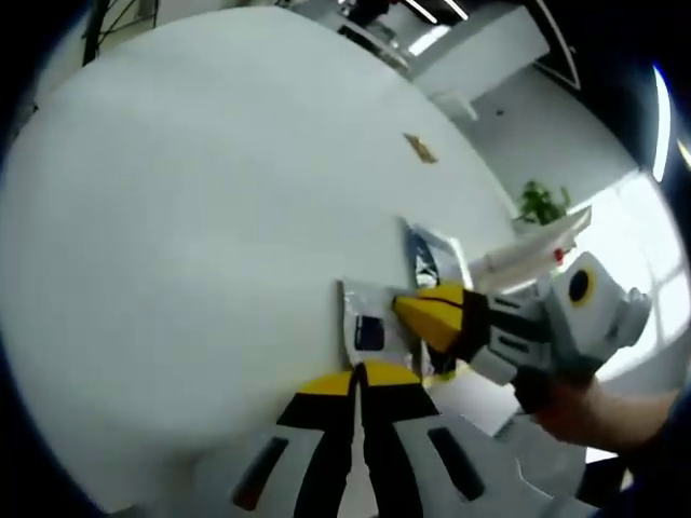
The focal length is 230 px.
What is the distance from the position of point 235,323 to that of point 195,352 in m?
0.03

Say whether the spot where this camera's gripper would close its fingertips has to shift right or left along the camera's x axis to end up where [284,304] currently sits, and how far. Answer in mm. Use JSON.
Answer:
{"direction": "left", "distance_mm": 32}

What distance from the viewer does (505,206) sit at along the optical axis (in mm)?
909

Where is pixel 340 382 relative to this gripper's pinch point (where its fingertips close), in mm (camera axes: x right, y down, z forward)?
(-2, 5, -32)

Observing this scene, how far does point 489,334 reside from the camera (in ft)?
0.41

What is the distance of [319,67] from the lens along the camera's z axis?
27.5cm

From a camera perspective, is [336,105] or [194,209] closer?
[194,209]

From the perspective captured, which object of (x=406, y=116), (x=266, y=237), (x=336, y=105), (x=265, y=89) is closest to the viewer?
(x=266, y=237)

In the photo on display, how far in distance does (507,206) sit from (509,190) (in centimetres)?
173.0

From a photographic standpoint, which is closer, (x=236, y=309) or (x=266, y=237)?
(x=236, y=309)

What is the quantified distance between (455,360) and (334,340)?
0.437ft

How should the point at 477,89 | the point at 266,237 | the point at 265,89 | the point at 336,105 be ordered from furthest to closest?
the point at 477,89 → the point at 336,105 → the point at 265,89 → the point at 266,237

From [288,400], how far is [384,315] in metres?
0.09

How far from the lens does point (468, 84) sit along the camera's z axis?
1940 mm

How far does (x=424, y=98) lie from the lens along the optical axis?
2.610ft

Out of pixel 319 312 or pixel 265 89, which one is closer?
pixel 319 312

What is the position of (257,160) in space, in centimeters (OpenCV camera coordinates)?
(-6.5, -6.8, 14.0)

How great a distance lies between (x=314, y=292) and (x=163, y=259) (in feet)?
0.28

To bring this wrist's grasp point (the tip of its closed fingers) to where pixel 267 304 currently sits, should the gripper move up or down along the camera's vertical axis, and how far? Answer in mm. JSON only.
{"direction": "up", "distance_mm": 27}

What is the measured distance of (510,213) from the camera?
94.9 cm

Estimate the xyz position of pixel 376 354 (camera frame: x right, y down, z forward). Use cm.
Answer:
(1.6, 6.1, 13.6)

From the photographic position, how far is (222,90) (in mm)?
140

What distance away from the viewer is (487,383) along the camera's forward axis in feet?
0.71

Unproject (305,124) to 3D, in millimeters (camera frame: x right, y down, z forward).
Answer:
(-43, -125, 187)

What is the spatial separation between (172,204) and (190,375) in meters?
0.09

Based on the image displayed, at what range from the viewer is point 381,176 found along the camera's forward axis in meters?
0.23

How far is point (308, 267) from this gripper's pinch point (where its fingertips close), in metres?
0.05
